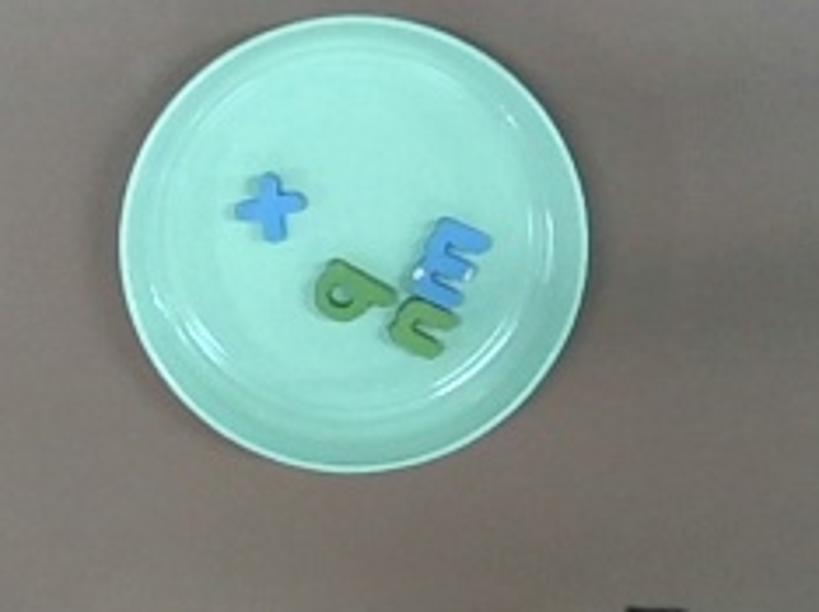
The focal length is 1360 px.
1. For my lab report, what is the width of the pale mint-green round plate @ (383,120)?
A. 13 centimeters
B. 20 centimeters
B
